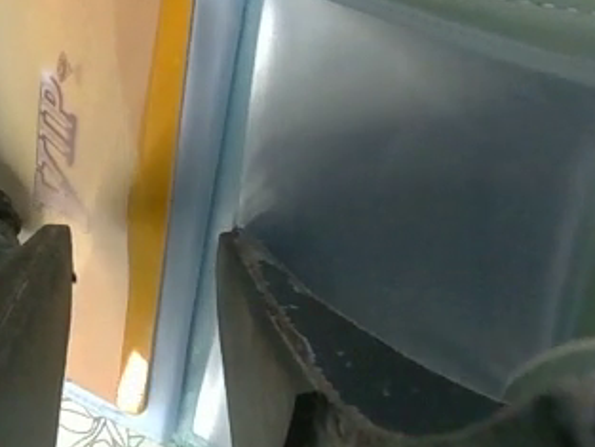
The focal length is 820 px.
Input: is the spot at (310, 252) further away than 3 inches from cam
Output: Yep.
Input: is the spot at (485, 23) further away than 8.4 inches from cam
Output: Nope.
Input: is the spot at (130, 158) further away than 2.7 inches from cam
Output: Yep.
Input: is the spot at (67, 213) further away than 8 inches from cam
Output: Nope.
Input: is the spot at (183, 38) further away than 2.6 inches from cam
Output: Yep.
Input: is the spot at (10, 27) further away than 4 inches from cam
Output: Yep.
